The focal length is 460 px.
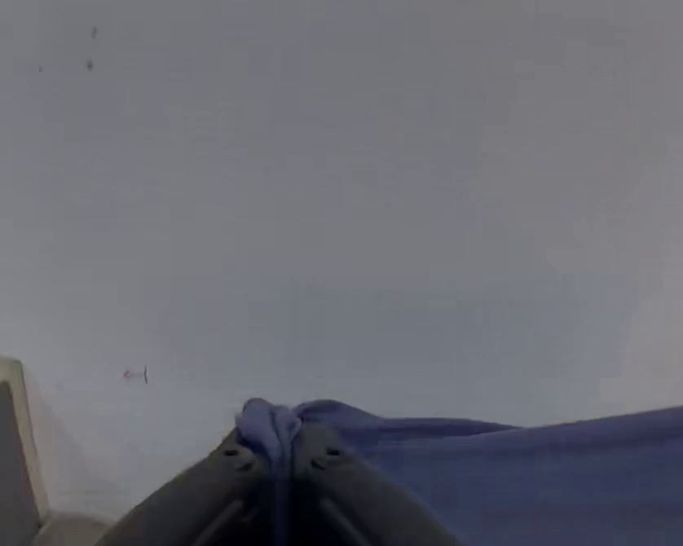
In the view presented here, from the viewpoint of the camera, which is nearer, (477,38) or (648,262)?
(477,38)

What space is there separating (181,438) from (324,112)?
632mm

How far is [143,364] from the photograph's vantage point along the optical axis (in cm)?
76.5

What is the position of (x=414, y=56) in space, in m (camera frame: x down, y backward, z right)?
(-0.323, -0.648, 0.118)

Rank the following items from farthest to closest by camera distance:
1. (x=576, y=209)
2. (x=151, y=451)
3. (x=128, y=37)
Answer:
1. (x=151, y=451)
2. (x=576, y=209)
3. (x=128, y=37)

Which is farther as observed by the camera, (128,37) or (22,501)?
(22,501)

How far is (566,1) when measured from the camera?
24.53 inches

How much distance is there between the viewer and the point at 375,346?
75.7cm

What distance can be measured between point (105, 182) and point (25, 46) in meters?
0.309

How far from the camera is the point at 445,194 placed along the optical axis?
2.295 ft

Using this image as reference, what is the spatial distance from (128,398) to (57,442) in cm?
23.0

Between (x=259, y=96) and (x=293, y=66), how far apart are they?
0.070 meters

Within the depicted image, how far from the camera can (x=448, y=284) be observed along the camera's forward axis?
73.4cm

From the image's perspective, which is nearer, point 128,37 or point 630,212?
point 128,37

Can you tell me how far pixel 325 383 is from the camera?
0.773 m

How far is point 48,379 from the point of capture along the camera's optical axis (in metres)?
0.774

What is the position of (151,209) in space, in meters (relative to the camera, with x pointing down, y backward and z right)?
(-0.101, -0.700, -0.306)

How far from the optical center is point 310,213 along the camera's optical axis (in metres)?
0.705

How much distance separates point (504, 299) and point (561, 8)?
487mm

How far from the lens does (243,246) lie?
0.716 m

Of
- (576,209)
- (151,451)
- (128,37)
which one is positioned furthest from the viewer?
(151,451)

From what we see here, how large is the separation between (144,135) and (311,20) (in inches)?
12.70

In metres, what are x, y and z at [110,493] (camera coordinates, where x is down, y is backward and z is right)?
(0.483, -0.835, -0.468)
